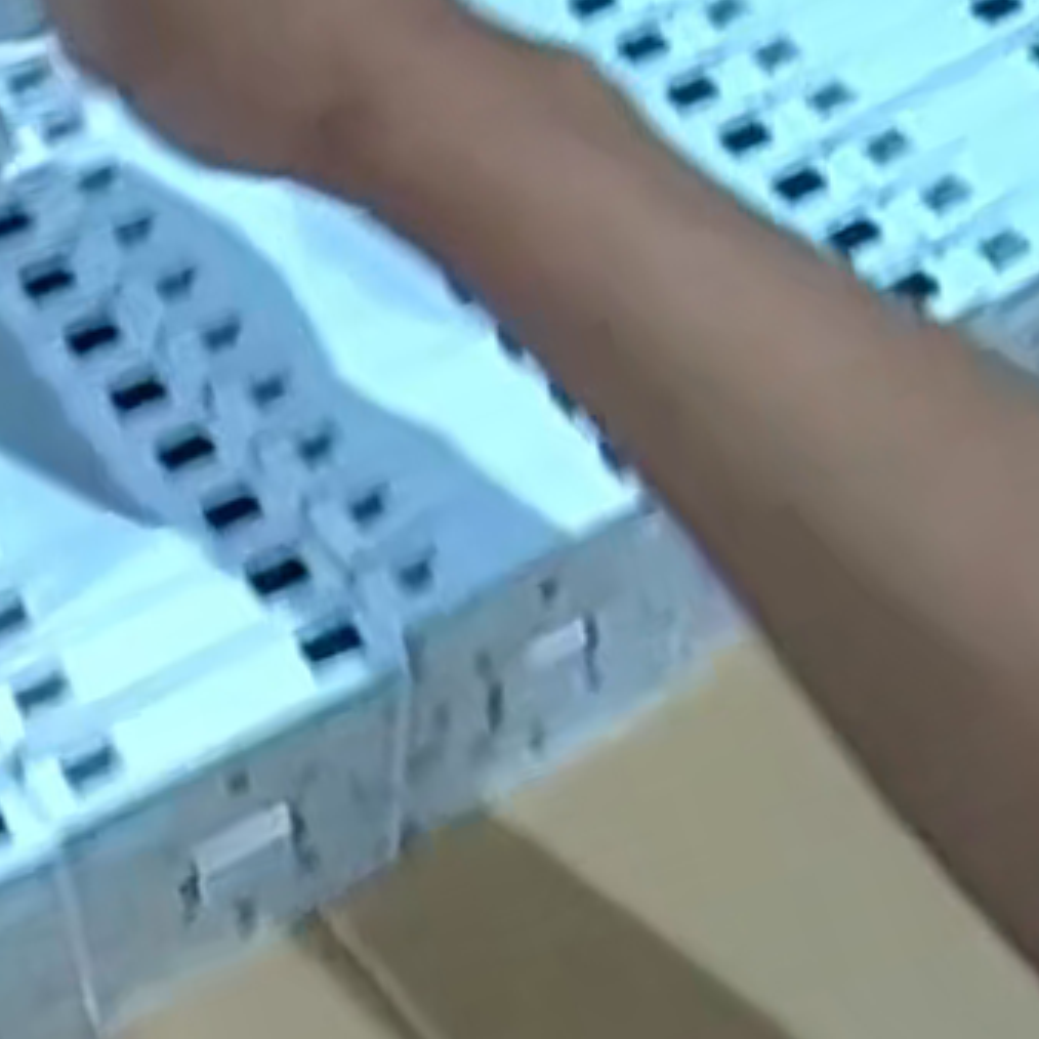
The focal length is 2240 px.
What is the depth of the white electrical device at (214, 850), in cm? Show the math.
Opposite edges: (65, 882), (405, 688)
True span ≈ 8.9 cm
Apparent span = sqrt((405 - 65)^2 + (882 - 688)^2) = 391 px
Distance from the camera = focal length * true span / apparent span = 2240 * 8.9 / 391 = 51.0 cm
